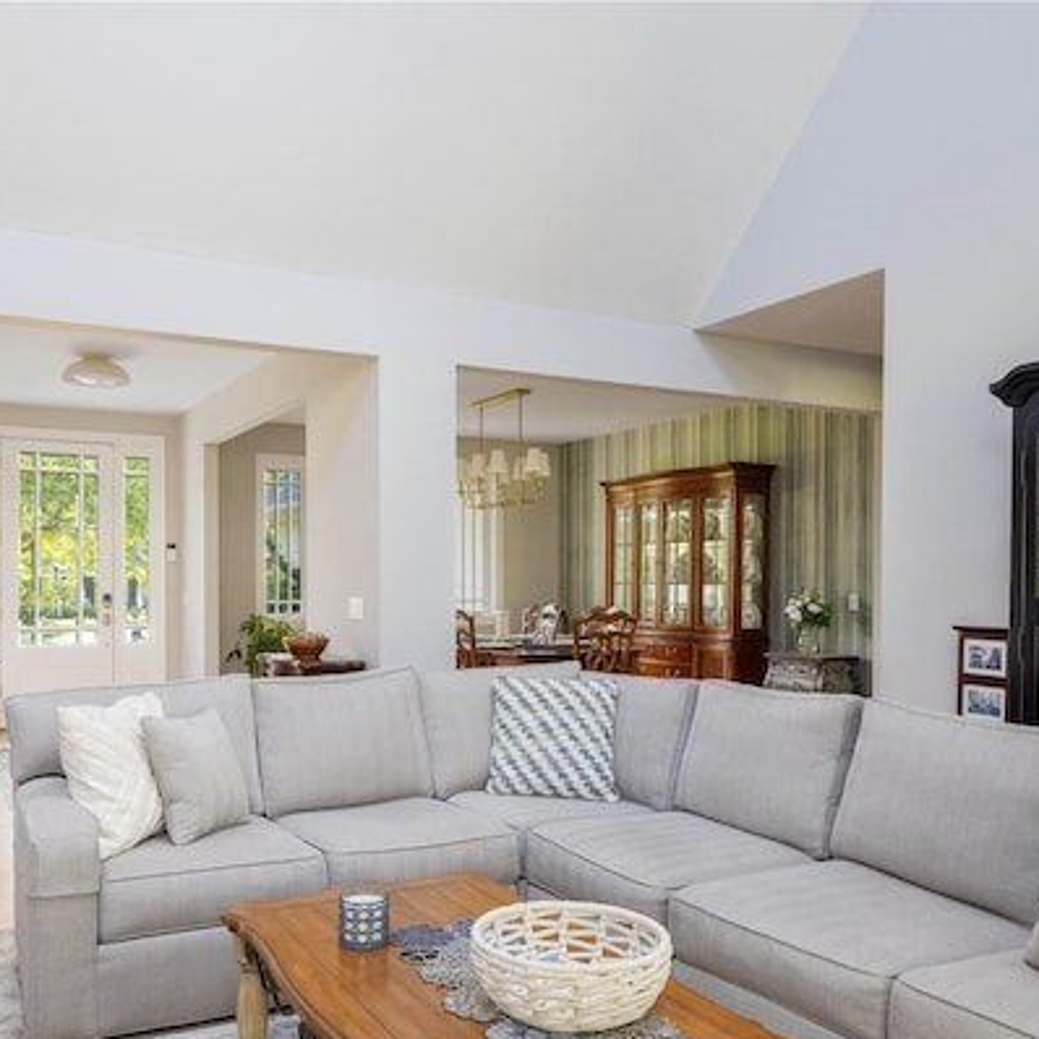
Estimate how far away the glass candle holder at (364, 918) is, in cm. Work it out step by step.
Endpoints: (364, 892), (364, 952)
Physical size ≈ 12.4 cm
Size in the image = 952 − 892 = 60 px
Focal length ≈ 1090 px
Depth = focal length × physical size / size in the image = 1090 × 12.4 / 60 = 225.3 cm
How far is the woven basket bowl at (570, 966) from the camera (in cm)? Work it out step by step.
Endpoints: (469, 961), (671, 973)
Physical size ≈ 33.6 cm
Size in the image = √((671 − 469)² + (973 − 961)²) = 202 px
Depth = focal length × physical size / size in the image = 1090 × 33.6 / 202 = 181.3 cm
